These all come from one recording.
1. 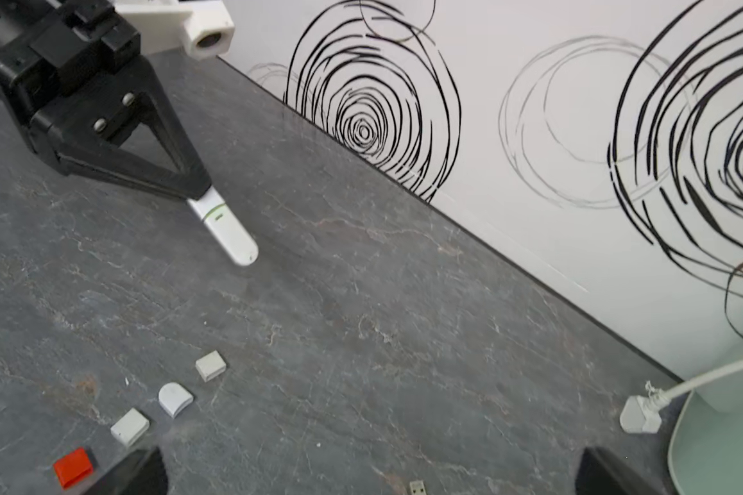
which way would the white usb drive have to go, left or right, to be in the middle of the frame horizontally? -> right
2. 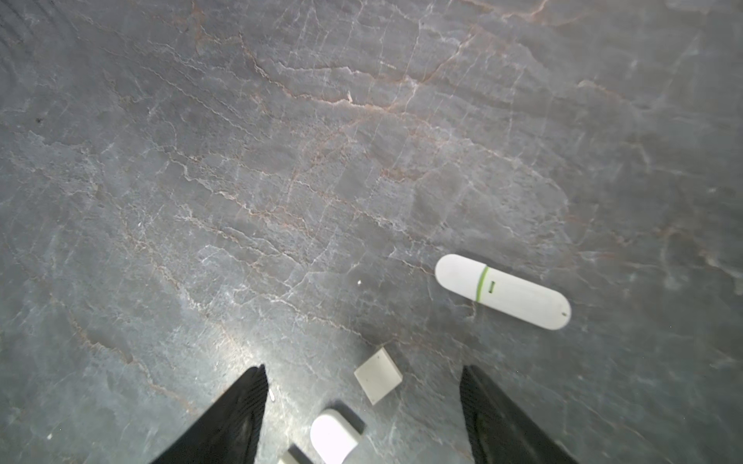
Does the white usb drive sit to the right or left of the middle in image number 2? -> right
